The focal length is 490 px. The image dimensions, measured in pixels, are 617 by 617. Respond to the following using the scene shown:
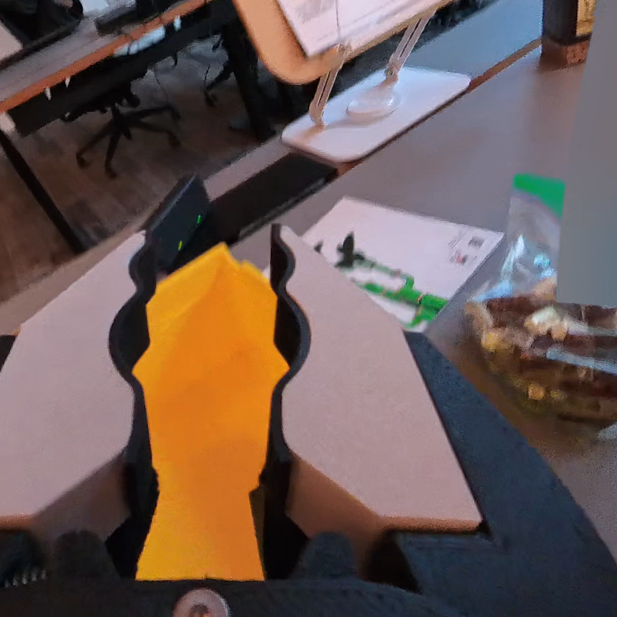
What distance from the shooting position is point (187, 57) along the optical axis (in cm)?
363.5

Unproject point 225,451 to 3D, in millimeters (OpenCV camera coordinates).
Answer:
(-67, 108, 377)

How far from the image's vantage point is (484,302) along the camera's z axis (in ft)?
1.210

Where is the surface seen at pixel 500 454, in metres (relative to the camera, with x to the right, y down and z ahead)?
(0.026, 0.021, 0.079)

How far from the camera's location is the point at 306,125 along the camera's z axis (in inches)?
28.17

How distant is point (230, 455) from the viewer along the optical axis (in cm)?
37.4

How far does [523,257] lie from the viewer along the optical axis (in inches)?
15.52

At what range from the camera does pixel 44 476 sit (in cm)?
6.4

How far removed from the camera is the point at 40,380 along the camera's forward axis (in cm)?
7.7

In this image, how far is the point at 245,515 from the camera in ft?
1.122

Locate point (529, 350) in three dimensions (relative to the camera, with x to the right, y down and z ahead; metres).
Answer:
(0.123, 0.023, 0.322)

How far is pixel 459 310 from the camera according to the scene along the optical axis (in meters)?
0.428
